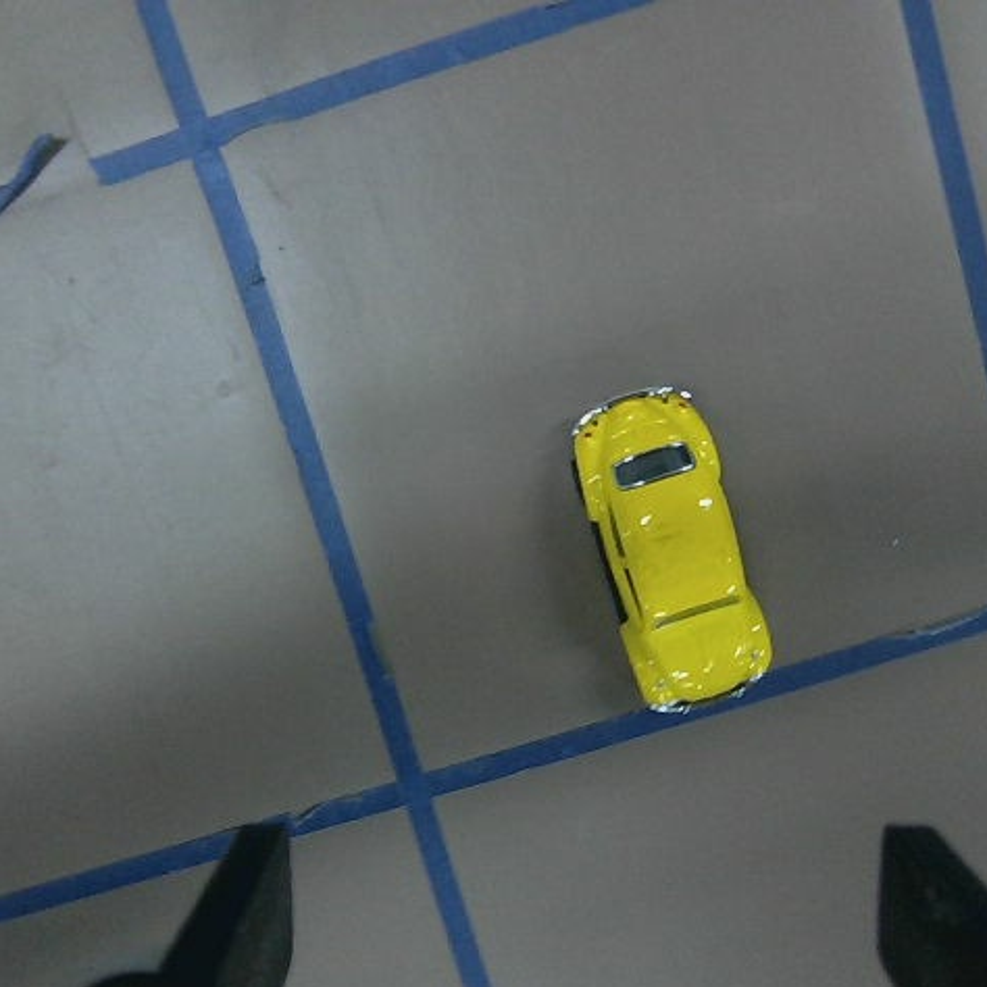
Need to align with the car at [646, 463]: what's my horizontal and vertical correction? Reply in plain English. Translate 3.5 centimeters right and 5.4 centimeters up.
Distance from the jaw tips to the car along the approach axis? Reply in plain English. Around 16.0 centimeters forward.
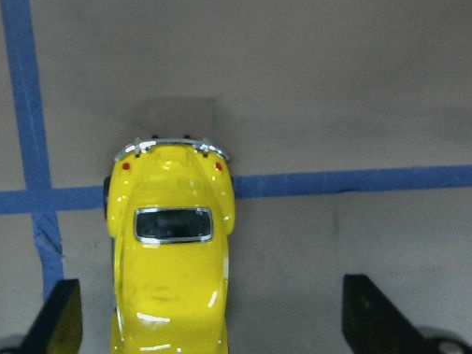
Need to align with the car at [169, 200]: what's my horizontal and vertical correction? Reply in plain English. Translate 1.5 centimeters left and 3.5 centimeters up.
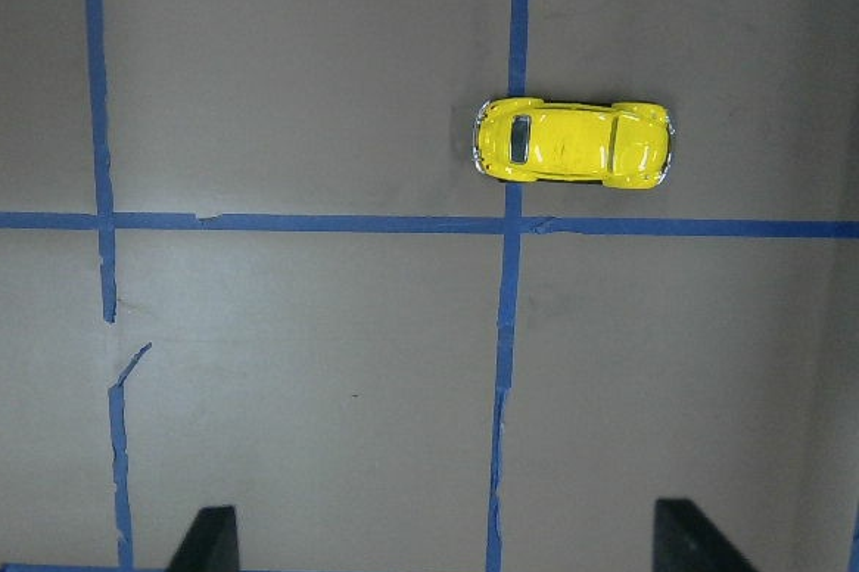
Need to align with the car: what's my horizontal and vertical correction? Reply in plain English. Translate 6.2 centimeters right and 11.1 centimeters up.
